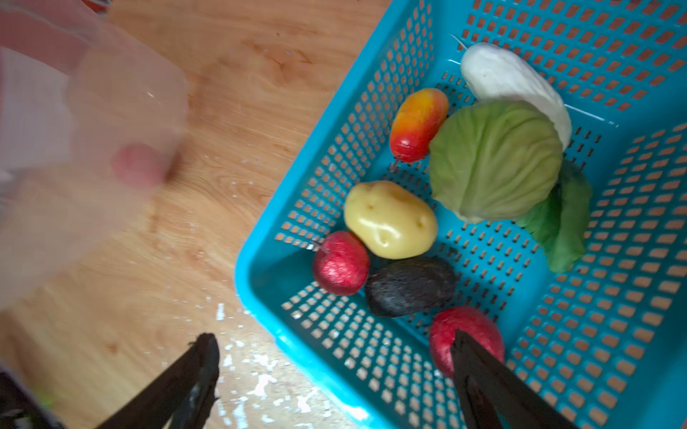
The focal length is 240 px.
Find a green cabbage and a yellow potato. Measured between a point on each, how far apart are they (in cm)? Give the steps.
Green cabbage: pixel (495, 146), depth ≈ 17.9 cm
Yellow potato: pixel (387, 216), depth ≈ 22.4 cm
Gap across the image ≈ 8.7 cm
Depth gap = 22.4 - 17.9 = 4.5 cm
Straight-line distance = √(gap across the image² + depth gap²) = √(8.7² + 4.5²) = 9.8 cm
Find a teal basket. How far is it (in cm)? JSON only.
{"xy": [592, 326], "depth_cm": 17.2}
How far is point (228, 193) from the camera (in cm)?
33.7
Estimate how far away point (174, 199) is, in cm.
35.7
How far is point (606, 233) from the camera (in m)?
0.20
